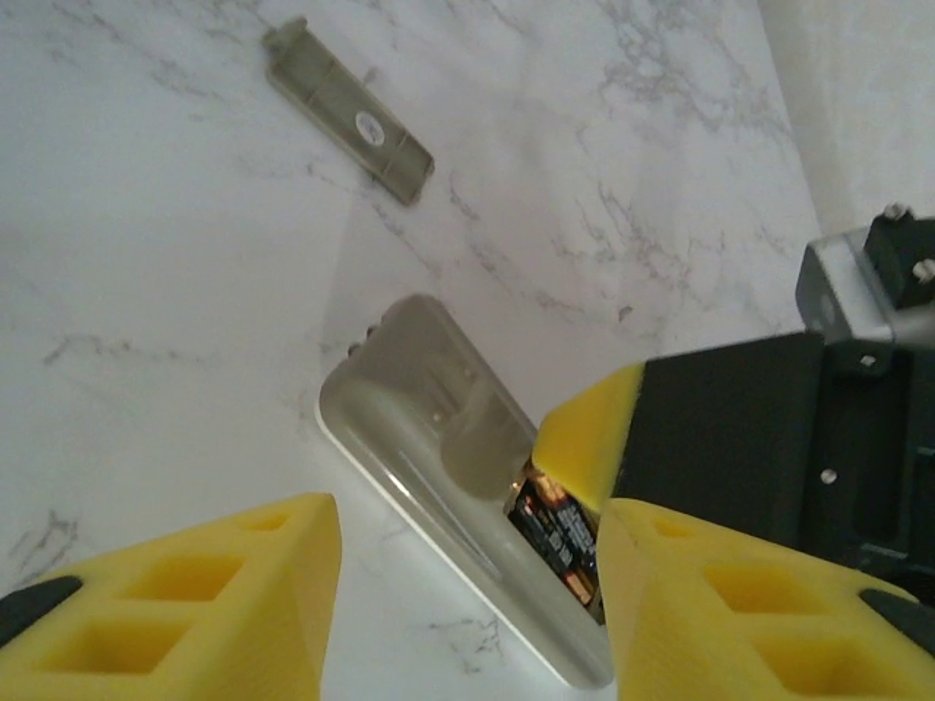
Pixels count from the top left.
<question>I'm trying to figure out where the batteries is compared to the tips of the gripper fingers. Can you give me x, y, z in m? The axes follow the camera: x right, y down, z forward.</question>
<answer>(0.028, 0.025, 0.072)</answer>
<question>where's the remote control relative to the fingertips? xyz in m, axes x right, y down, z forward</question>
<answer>(-0.011, -0.018, 0.048)</answer>
